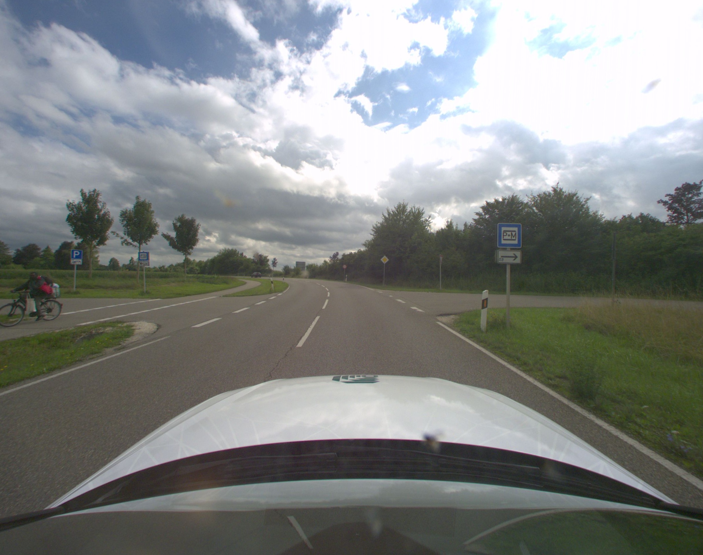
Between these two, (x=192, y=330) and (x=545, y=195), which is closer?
(x=192, y=330)

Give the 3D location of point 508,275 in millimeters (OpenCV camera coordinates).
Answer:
(13441, -155, 23997)

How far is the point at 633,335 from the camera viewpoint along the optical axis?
6045 millimetres

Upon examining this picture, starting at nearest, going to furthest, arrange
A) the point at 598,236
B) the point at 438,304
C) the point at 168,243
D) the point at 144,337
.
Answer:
1. the point at 144,337
2. the point at 438,304
3. the point at 598,236
4. the point at 168,243

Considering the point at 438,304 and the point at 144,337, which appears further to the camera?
the point at 438,304

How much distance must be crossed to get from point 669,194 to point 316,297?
31.6 metres

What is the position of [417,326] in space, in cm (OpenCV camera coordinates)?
(179, 129, 764)

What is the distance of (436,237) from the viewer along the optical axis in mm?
31055

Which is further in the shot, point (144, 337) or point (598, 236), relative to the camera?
point (598, 236)

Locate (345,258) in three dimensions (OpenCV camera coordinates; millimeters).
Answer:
(-972, -3291, 50318)

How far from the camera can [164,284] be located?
84.0 ft

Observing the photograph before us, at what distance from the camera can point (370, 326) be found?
7.58 meters

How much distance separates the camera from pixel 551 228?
66.2 ft

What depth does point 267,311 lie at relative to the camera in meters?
11.4

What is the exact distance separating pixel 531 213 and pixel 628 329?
62.4 feet

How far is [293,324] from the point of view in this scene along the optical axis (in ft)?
26.5

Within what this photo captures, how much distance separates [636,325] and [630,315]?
0.33 m

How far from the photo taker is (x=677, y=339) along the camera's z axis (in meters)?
5.44

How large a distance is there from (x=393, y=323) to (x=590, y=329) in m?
4.82

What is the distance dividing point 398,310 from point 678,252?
18.4 metres

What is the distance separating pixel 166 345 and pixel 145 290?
1629 centimetres

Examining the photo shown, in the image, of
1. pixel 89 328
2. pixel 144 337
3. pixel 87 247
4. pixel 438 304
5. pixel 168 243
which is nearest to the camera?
pixel 144 337

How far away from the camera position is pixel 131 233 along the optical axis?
68.9 ft
